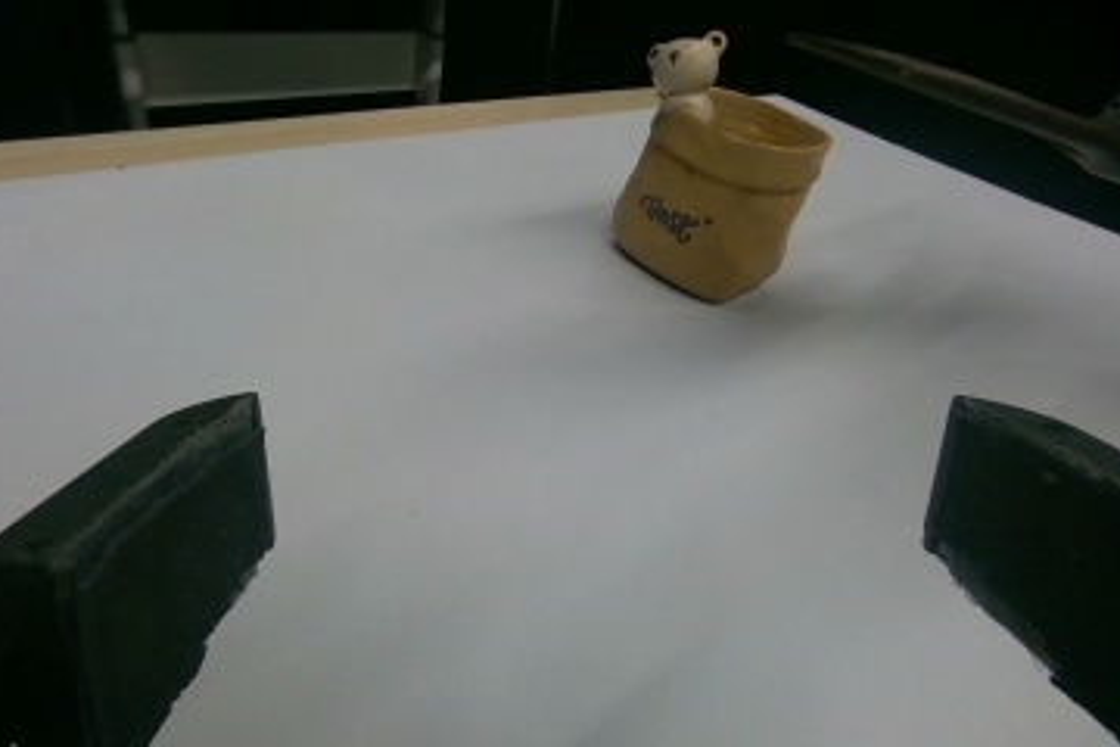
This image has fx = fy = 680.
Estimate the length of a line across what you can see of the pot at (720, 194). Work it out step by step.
Actual span ≈ 10.1 cm
Edge pixels: (660, 278), (743, 93)
Span in the image = √((743 − 660)² + (278 − 93)²) = 203 px
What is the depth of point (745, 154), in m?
0.276
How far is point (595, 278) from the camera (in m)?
0.321
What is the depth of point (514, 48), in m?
2.045
